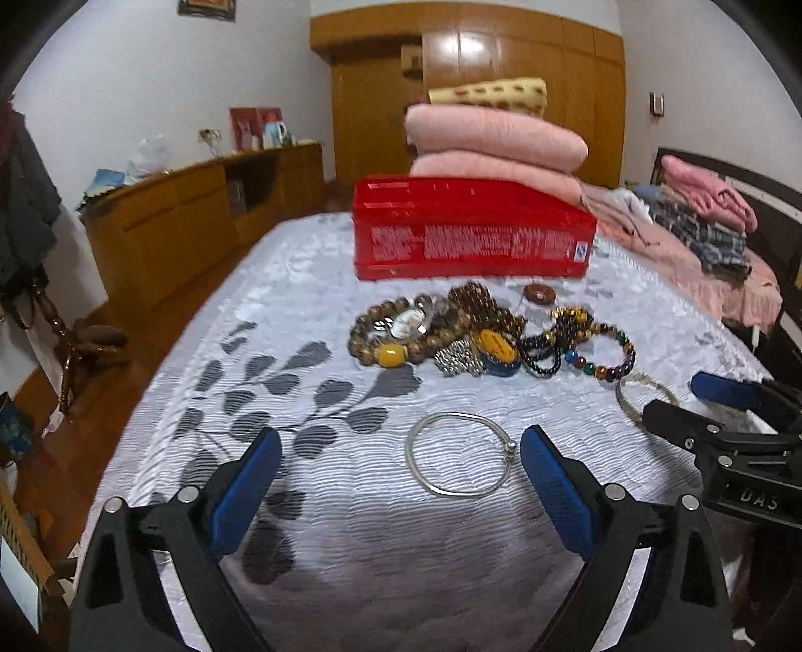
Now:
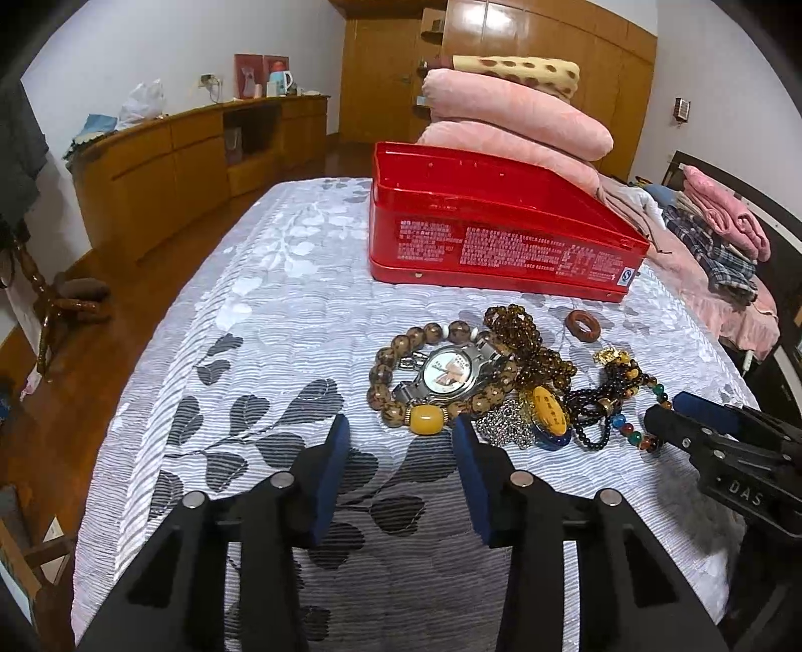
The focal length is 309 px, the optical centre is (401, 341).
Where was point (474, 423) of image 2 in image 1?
[431, 357]
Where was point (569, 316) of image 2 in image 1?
[525, 288]
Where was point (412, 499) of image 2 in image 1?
[379, 409]
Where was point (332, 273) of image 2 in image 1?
[327, 278]
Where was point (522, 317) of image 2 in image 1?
[478, 289]
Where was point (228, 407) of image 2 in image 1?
[244, 364]
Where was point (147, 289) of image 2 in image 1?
[165, 334]
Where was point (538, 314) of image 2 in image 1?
[498, 290]
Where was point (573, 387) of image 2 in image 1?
[525, 335]
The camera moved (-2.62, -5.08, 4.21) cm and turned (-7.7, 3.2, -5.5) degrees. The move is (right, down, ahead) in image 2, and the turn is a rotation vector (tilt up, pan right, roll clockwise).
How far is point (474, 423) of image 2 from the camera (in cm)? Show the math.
Match in image 1: (431, 357)
Lens distortion: small
With the camera's turn undone = (431, 357) rotated by (7.7, -3.2, 5.5) degrees = (414, 317)
Disparity in y = 317 - 423 = -106 px
Pixels from centre = 317 - 341 = -24 px
Depth = (focal length * move down - pixels from centre * move ahead) / disparity = (309 * (-5.08) - (-24) * 4.21) / (-106) = (-1569.72 - (-101.04)) / (-106) = -1468.68 / (-106) = 13.9 cm
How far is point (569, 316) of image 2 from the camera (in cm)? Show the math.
Match in image 1: (525, 288)
Lens distortion: too large to triangulate
Depth ~ 20.3 cm
